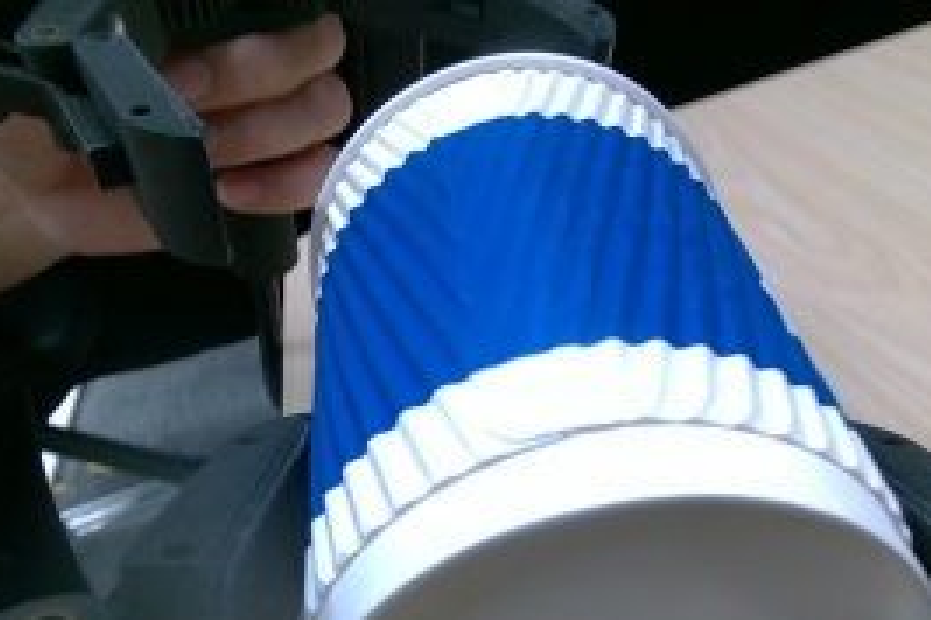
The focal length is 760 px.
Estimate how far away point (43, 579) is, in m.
0.450
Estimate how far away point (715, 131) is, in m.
0.441
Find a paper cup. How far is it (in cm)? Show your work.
Location: (624, 614)
Endpoints: (313, 446), (862, 446)
Apparent size = 862 - 313 = 549 px
Real size ≈ 4.7 cm
Depth = focal length × real size / apparent size = 760 × 4.7 / 549 = 6.5 cm
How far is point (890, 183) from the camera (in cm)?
35.1
